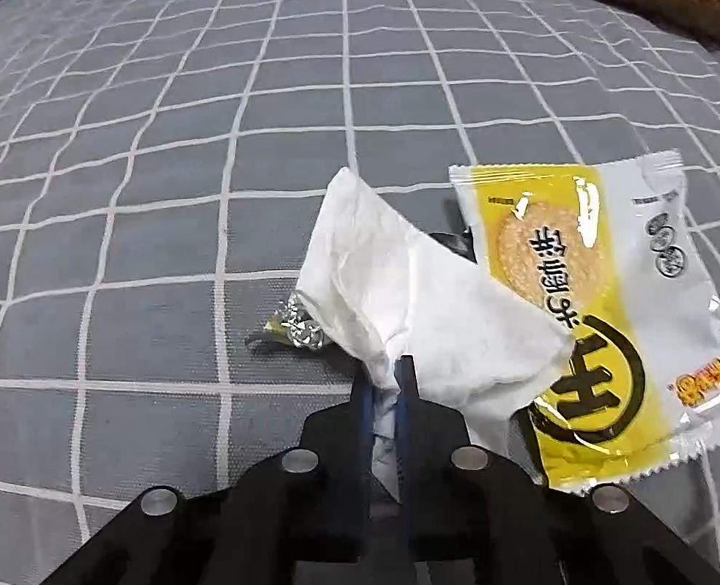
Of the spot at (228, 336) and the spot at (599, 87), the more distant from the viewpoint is the spot at (599, 87).
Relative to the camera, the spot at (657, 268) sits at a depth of 11.9 cm.
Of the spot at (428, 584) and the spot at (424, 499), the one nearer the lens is the spot at (424, 499).
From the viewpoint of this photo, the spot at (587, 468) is 10.3 cm away.
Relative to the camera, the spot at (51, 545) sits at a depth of 9.7 cm.
